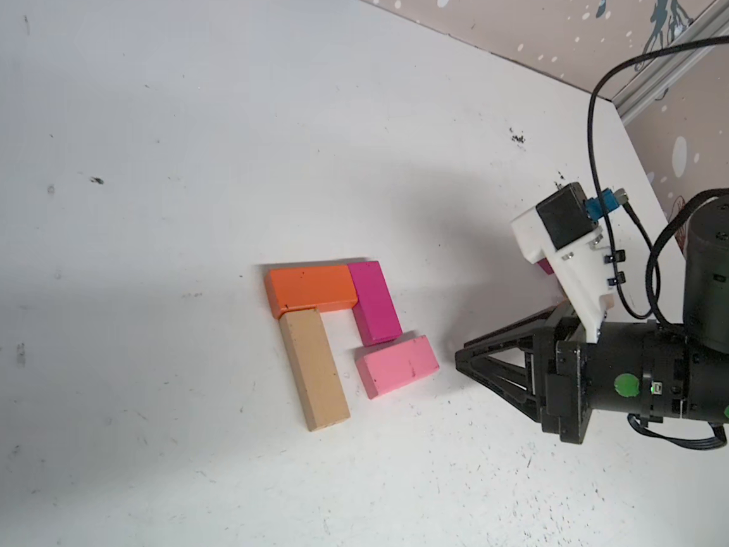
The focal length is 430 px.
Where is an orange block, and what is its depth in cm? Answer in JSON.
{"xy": [319, 289], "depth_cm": 30.5}
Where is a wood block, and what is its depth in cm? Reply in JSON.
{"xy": [324, 402], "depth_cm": 27.7}
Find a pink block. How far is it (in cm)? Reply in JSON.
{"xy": [391, 368], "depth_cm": 31.3}
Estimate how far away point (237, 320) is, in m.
0.280
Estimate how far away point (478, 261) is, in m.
0.430
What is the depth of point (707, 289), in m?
0.213
